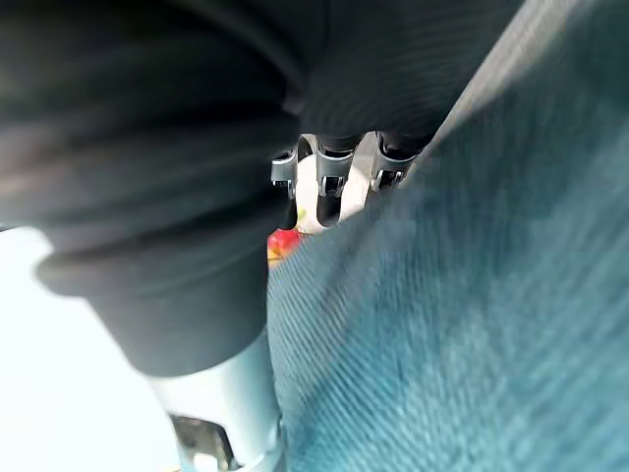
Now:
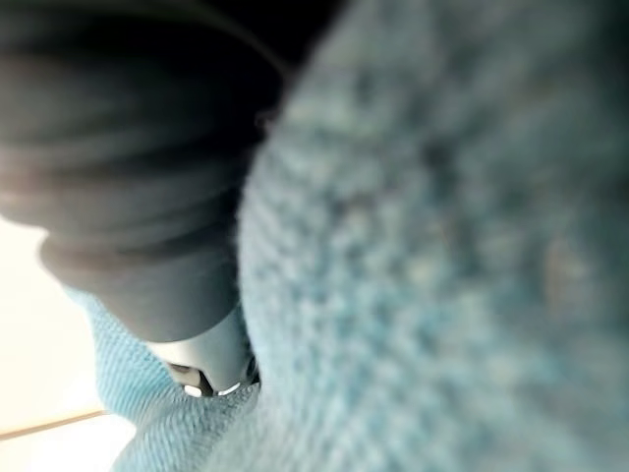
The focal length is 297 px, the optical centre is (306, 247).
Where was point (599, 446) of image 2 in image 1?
out of view
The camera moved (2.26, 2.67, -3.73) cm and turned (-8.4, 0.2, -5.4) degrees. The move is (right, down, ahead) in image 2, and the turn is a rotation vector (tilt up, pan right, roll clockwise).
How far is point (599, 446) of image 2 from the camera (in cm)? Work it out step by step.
In image 1: out of view, so can't triangulate
Estimated depth ≈ 2.7 cm
